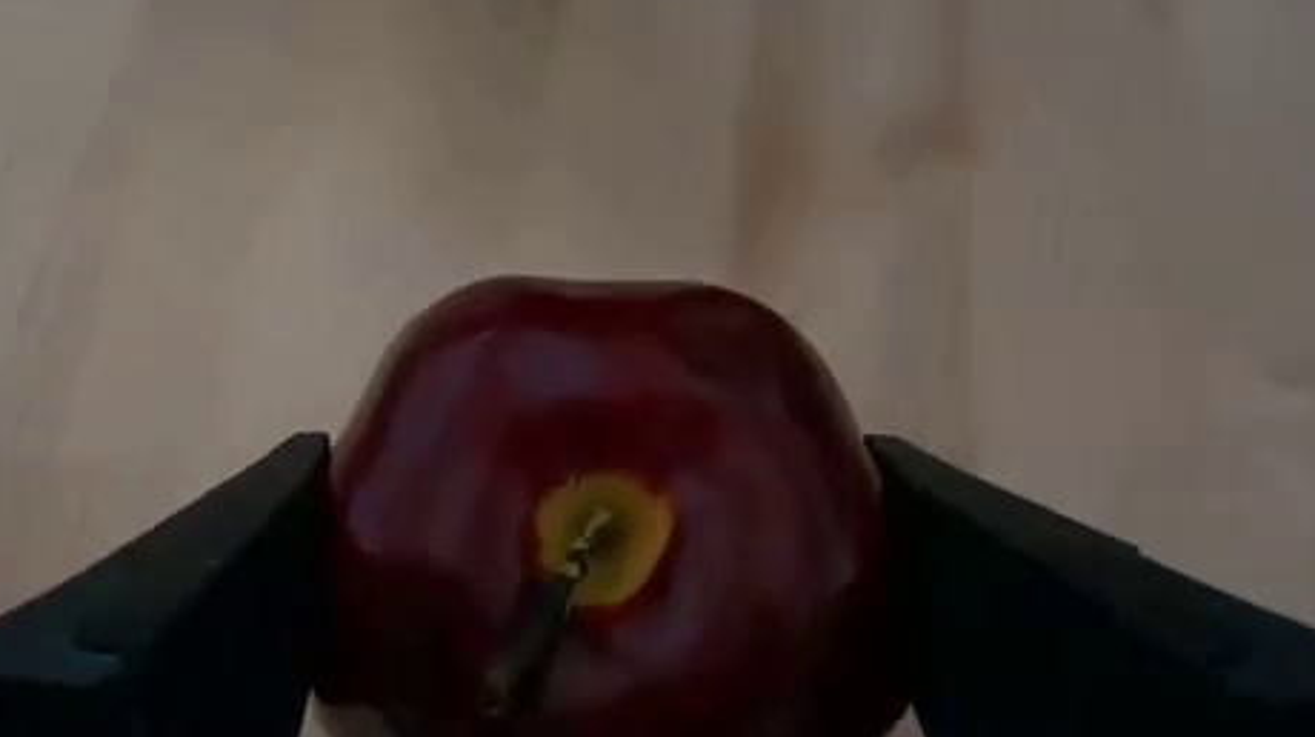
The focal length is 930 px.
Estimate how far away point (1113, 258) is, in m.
0.165
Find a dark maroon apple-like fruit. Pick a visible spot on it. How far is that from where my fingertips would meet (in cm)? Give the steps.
Where the fingertips would meet: at (612, 490), depth ≈ 11.0 cm
Dark maroon apple-like fruit: at (613, 667), depth ≈ 7.7 cm
Forward = object depth − fingertip depth = 7.7 − 11.0 = -3.3 cm
Right of the fingertips ≈ -0.3 cm
Down from the fingertips ≈ 0.9 cm
Total distance = √(forward² + right² + down²) = √((-3.3)² + (-0.3)² + 0.9²) = 3.4 cm
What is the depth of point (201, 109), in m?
0.177
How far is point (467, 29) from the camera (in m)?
0.184
